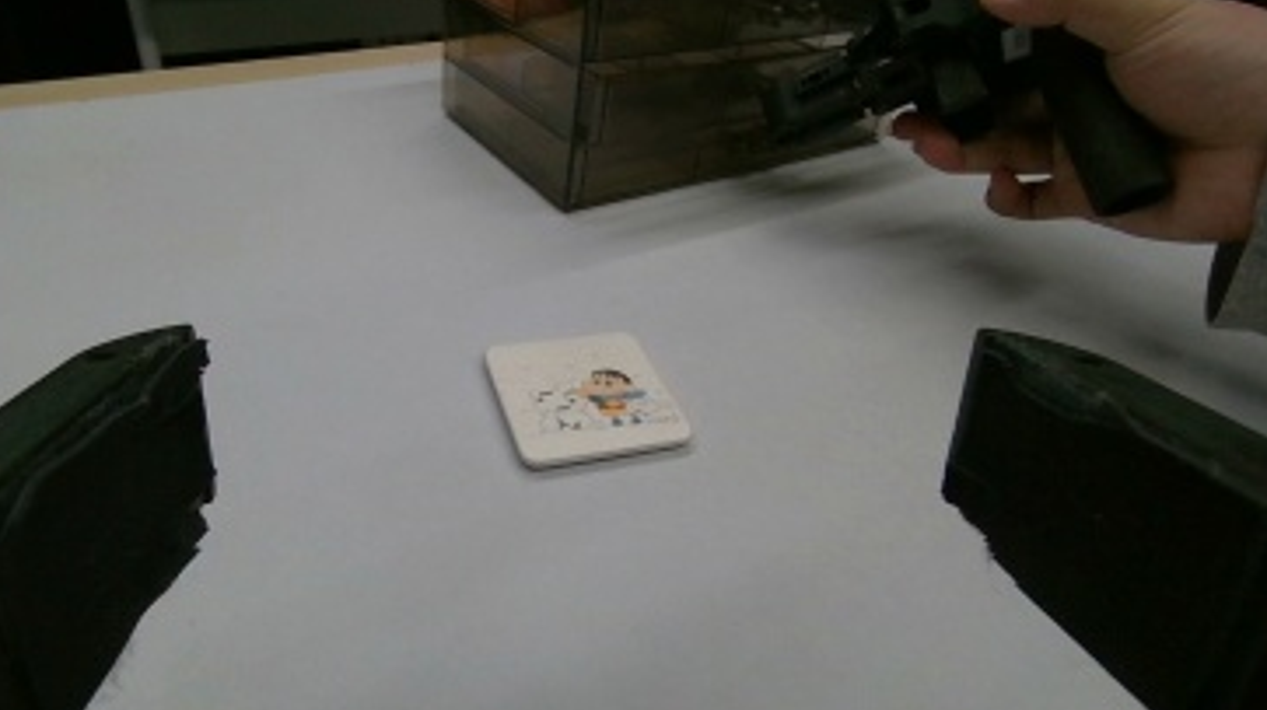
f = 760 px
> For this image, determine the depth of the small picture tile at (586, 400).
252 millimeters.
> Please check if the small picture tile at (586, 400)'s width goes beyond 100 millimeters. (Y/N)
N.
